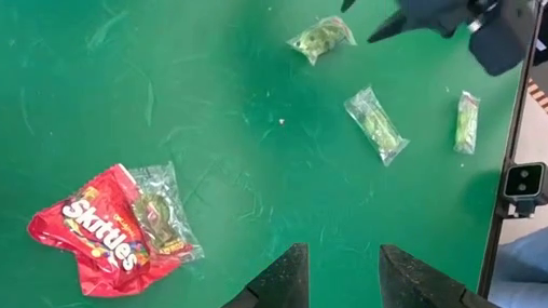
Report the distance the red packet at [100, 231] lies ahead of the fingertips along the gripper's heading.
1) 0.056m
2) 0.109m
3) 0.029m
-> 2
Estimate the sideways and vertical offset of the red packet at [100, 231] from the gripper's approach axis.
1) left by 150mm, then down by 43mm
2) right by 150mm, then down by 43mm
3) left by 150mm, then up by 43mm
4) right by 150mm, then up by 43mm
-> 1
